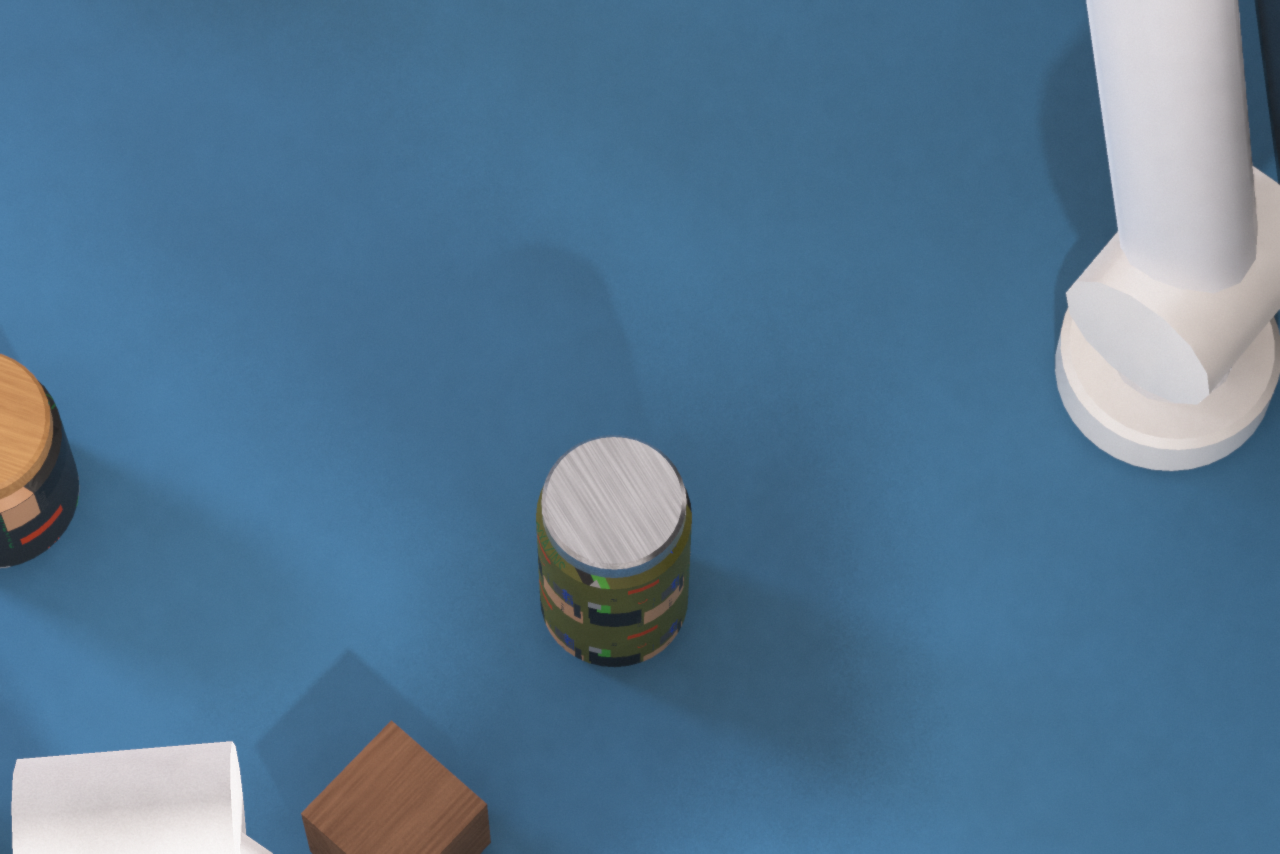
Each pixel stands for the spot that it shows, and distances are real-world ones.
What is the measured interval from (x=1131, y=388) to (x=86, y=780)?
35.01 inches

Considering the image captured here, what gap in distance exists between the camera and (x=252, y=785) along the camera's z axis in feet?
6.347

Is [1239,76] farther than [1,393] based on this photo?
No

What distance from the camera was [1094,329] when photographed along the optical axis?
1922 mm

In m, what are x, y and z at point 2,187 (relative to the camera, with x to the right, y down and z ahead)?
(-0.322, -0.121, 2.056)

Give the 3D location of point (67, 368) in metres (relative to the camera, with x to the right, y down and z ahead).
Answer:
(-0.284, -0.029, 2.018)

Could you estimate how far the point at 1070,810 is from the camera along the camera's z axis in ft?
6.339

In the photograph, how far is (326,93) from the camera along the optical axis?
2078 millimetres

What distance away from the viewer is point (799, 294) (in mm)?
2036

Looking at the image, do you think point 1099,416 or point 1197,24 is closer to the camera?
point 1197,24

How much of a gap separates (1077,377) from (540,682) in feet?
0.986

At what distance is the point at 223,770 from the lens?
119.6 cm

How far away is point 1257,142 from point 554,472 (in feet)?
1.463

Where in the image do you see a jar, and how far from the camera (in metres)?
(614, 550), 1.840 metres

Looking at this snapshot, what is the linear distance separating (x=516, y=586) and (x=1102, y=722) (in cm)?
29.0

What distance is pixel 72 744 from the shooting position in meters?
1.942

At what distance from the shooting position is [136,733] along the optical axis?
1944 millimetres
